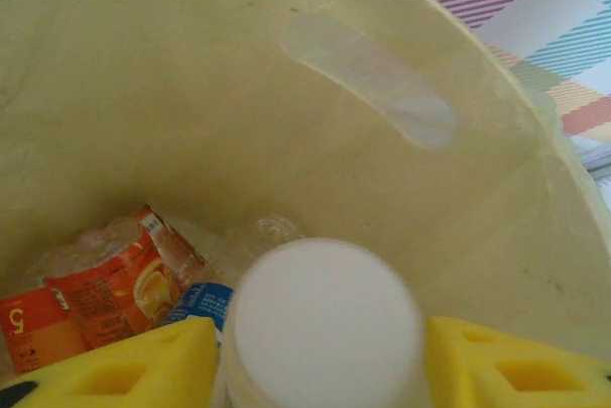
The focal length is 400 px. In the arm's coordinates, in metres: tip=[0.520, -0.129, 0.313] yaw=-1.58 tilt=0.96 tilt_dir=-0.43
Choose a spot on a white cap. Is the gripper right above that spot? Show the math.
White cap: pixel (323, 293)
Spot straight below the gripper: (320, 338)
Offset right in the picture: about -0.009 m
Offset up in the picture: about 0.008 m
Picture right, in the arm's axes = (cos(yaw), sin(yaw)) = (cos(-1.58), sin(-1.58)) = (-0.009, -1.000)
Picture up, in the arm's axes = (-sin(yaw), cos(yaw)) = (1.000, -0.009)
Move = offset right * picture right + offset up * picture up = -0.009 * (-0.009, -1.000) + 0.008 * (1.000, -0.009) = (0.008, 0.009) m
New position = tip + move = (0.520, -0.129) + (0.008, 0.009) = (0.528, -0.120) m
Distance to move = sqrt(0.008^2 + 0.009^2) = 0.012 m
Lined up (within 0.02 m)? 0.012 < 0.02, so yes
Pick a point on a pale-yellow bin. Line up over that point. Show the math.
Pale-yellow bin: pixel (202, 96)
Spot straight below the gripper: (320, 338)
Offset right in the picture: about -0.019 m
Offset up in the picture: about 0.108 m
Picture right, in the arm's axes = (cos(yaw), sin(yaw)) = (cos(-1.58), sin(-1.58)) = (-0.009, -1.000)
Picture up, in the arm's axes = (-sin(yaw), cos(yaw)) = (1.000, -0.009)
Move = offset right * picture right + offset up * picture up = -0.019 * (-0.009, -1.000) + 0.108 * (1.000, -0.009) = (0.108, 0.018) m
New position = tip + move = (0.520, -0.129) + (0.108, 0.018) = (0.628, -0.111) m
Distance to move = sqrt(0.108^2 + 0.018^2) = 0.109 m
Lined up to begin with (within 0.02 m)? 0.109 >= 0.02, so no
